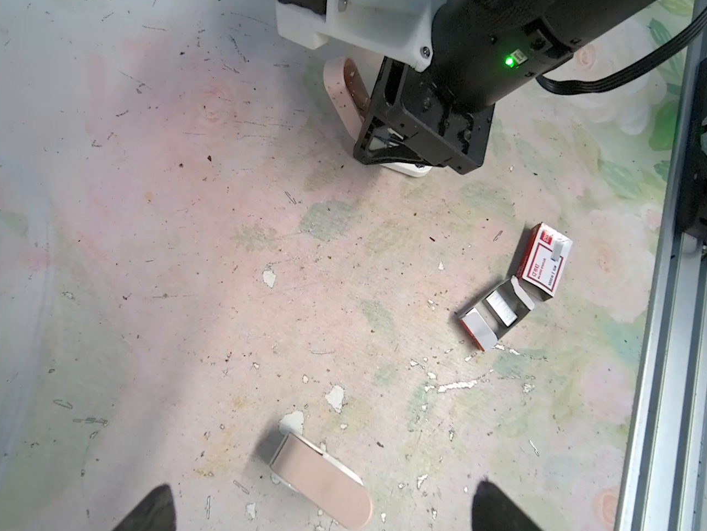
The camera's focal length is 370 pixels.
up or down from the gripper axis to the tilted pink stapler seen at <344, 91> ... up
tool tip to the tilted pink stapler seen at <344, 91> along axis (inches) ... 8.7
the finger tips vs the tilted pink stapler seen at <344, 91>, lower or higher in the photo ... lower
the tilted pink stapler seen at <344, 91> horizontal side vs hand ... right
